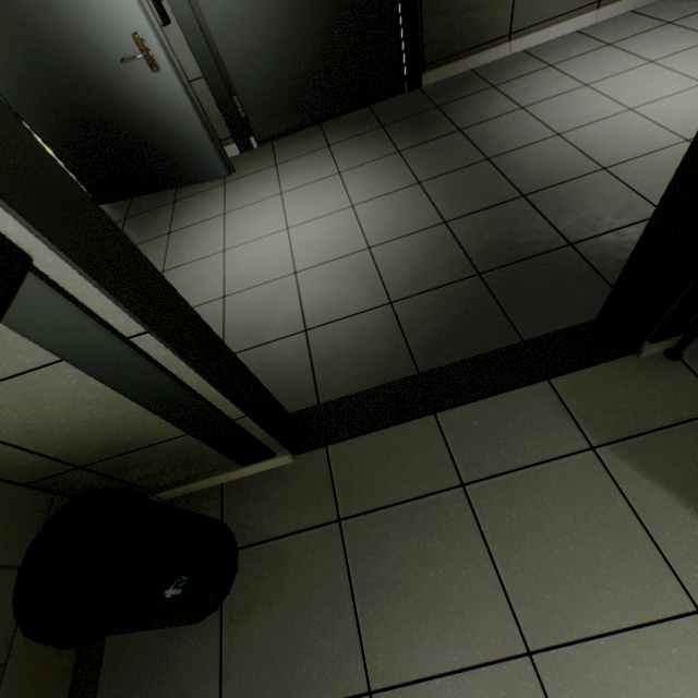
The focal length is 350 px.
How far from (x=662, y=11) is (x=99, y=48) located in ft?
15.1

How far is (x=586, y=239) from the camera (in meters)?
1.86

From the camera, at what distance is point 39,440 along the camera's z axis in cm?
105

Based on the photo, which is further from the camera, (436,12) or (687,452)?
(436,12)

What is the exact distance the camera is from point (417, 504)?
4.41 ft

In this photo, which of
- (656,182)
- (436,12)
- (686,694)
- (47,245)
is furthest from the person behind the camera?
(436,12)

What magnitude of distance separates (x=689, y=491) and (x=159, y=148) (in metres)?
3.98

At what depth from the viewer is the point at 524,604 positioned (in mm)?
1111

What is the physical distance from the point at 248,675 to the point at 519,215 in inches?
98.5

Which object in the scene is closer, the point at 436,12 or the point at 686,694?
the point at 686,694

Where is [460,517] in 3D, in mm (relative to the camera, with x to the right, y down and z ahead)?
(412, 621, 1286)

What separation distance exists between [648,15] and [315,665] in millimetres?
5206

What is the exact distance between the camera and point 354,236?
2.33 metres

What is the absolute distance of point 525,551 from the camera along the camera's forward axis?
3.89 ft

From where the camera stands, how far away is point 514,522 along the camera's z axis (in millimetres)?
1238

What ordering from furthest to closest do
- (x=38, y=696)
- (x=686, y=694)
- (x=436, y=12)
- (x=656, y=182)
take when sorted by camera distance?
1. (x=436, y=12)
2. (x=656, y=182)
3. (x=38, y=696)
4. (x=686, y=694)

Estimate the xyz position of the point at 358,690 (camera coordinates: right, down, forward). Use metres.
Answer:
(0.03, 1.07, 1.09)

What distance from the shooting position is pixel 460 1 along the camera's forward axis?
9.59ft

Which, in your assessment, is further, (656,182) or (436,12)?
(436,12)

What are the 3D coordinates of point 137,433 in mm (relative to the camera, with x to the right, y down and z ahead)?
(-690, 276, 1141)

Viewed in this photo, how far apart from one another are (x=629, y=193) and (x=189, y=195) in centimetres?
335

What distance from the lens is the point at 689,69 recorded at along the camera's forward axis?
249 cm

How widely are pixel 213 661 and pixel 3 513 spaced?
87cm
